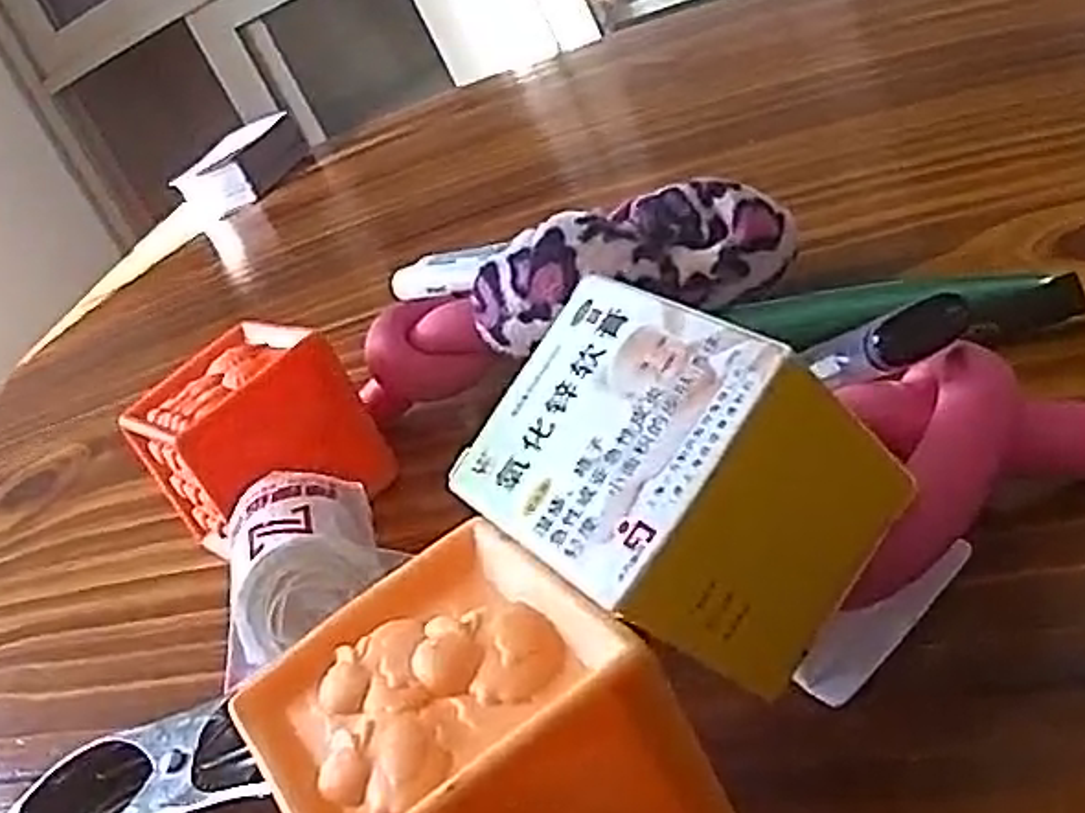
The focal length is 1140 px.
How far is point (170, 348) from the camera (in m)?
0.55
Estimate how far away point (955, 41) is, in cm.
44.5
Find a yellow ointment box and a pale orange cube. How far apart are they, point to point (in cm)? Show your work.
Yellow ointment box: at (683, 469), depth ≈ 15.8 cm
Pale orange cube: at (479, 784), depth ≈ 14.7 cm
Offset across the image ≈ 5.0 cm
Depth offset = 15.8 − 14.7 = 1.1 cm
Total distance = √(offset across the image² + depth offset²) = √(5.0² + 1.1²) = 5.1 cm
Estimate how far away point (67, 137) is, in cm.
179.0
